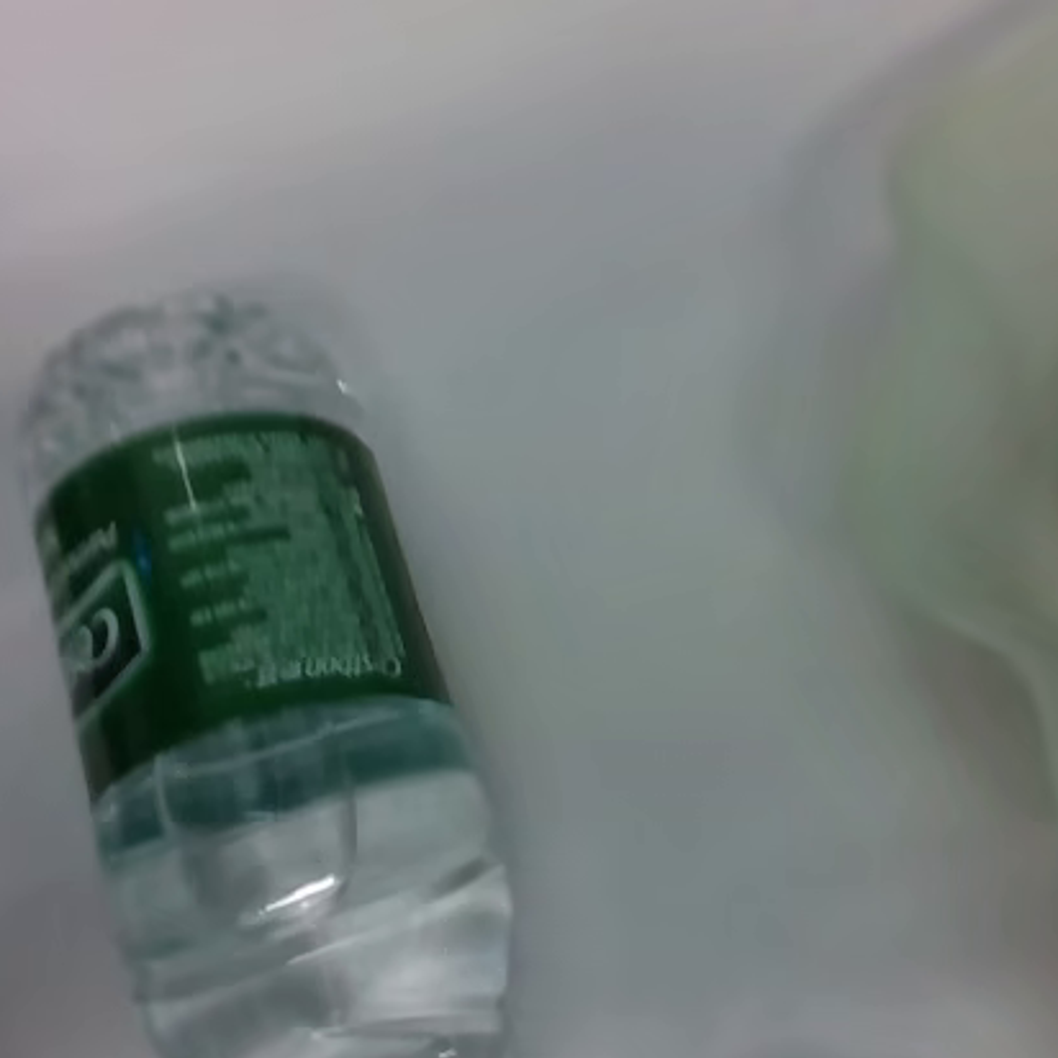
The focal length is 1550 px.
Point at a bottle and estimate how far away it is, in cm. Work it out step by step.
Pixel: (270, 799)
Edges: (92, 814), (467, 736)
Apparent size = √((467 - 92)² + (814 - 736)²) = 383 px
Actual size ≈ 5.8 cm
Distance = focal length · actual size / apparent size = 1550 · 5.8 / 383 = 23.5 cm
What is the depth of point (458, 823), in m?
0.239
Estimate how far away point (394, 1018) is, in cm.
22.1
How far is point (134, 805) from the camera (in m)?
0.232
